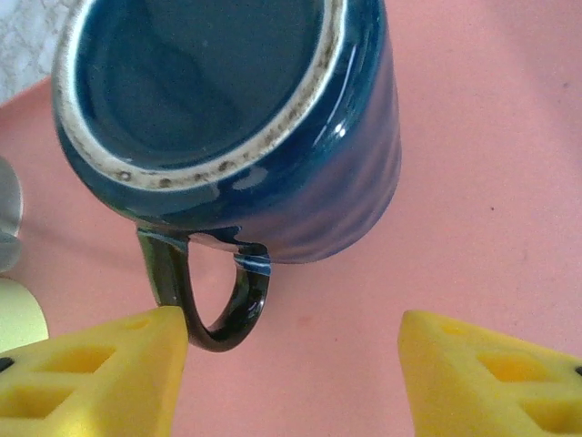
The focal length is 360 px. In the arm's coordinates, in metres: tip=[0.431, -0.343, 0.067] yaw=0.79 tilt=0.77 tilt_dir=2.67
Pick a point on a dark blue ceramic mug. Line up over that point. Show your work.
Dark blue ceramic mug: at (233, 125)
Going straight down, the gripper lands at: (328, 316)
Error right in the image ~ -0.001 m
Error up in the image ~ 0.041 m
Image right, in the arm's axes = (cos(yaw), sin(yaw)) = (cos(0.79), sin(0.79)) = (0.704, 0.710)
Image up, in the arm's axes = (-sin(yaw), cos(yaw)) = (-0.710, 0.704)
Move = error right * image right + error up * image up = -0.001 * (0.704, 0.710) + 0.041 * (-0.710, 0.704) = (-0.030, 0.028) m
Target = tip + move = (0.431, -0.343) + (-0.030, 0.028) = (0.401, -0.315) m
Length of the move = sqrt((-0.030)**2 + 0.028**2) = 0.041 m
Lined up before moving (within 0.02 m)? 0.041 >= 0.02, so no
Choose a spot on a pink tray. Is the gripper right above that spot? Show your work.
Pink tray: at (476, 243)
Going straight down, the gripper lands at: (328, 316)
Error right in the image ~ 0.055 m
Error up in the image ~ 0.028 m
Image right, in the arm's axes = (cos(yaw), sin(yaw)) = (cos(0.79), sin(0.79)) = (0.704, 0.710)
Image up, in the arm's axes = (-sin(yaw), cos(yaw)) = (-0.710, 0.704)
Move = error right * image right + error up * image up = 0.055 * (0.704, 0.710) + 0.028 * (-0.710, 0.704) = (0.019, 0.059) m
Target = tip + move = (0.431, -0.343) + (0.019, 0.059) = (0.450, -0.284) m
Length of the move = sqrt(0.019**2 + 0.059**2) = 0.062 m
Lined up (within 0.02 m)? 0.062 >= 0.02, so no
